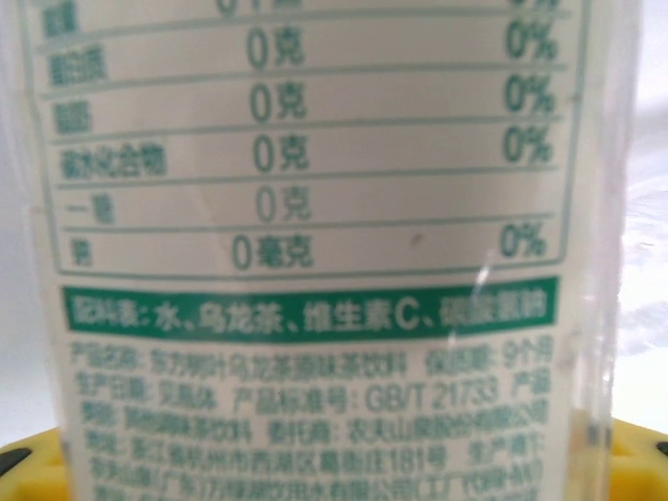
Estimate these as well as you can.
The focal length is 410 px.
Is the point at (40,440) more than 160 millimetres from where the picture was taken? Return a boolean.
false
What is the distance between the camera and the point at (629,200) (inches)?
5.3 inches
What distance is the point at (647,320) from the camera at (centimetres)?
13.6 centimetres
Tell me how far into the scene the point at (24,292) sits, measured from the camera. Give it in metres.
0.133 metres
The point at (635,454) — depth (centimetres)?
5.8 centimetres
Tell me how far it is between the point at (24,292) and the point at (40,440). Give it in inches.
3.4 inches
